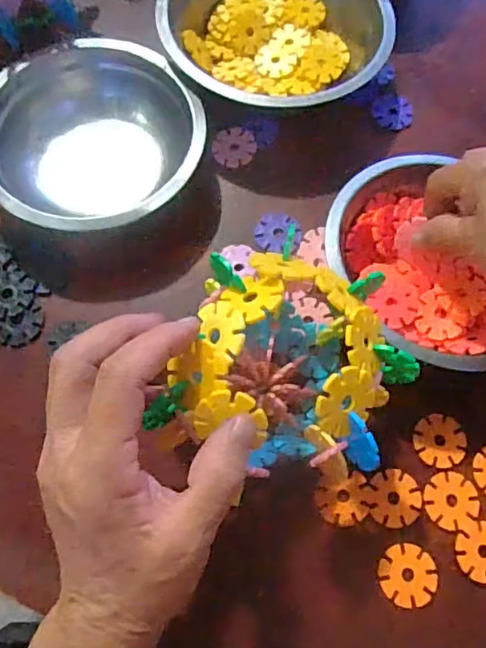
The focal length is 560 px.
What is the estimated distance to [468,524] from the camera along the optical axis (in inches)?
12.44

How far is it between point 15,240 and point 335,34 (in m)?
0.282

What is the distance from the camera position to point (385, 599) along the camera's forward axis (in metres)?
0.303

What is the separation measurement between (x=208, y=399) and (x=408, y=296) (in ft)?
0.530

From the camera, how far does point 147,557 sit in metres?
0.208

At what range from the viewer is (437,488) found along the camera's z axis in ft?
1.062

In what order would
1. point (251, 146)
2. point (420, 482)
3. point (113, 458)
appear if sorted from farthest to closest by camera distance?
point (251, 146)
point (420, 482)
point (113, 458)

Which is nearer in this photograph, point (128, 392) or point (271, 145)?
point (128, 392)

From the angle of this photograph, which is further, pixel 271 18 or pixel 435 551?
pixel 271 18

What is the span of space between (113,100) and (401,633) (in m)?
0.373

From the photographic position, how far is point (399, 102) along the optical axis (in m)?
0.415

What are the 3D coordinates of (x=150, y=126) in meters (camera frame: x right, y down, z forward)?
(-0.064, -0.137, 0.384)

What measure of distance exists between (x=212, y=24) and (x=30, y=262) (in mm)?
229

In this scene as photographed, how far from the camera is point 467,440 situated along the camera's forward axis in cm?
33.3

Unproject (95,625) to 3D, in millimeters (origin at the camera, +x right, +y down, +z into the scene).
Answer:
(-56, 115, 215)

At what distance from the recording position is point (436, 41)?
0.440 m

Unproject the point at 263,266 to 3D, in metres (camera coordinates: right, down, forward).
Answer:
(0.010, -0.027, 0.262)

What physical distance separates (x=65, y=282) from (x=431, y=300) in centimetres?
23.4

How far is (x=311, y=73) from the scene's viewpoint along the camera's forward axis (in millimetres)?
412

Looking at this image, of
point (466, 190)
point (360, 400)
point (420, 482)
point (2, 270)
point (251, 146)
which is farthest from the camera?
point (251, 146)

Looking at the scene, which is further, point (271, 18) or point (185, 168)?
point (271, 18)

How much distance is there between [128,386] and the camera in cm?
21.2

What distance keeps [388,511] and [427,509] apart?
0.024 metres
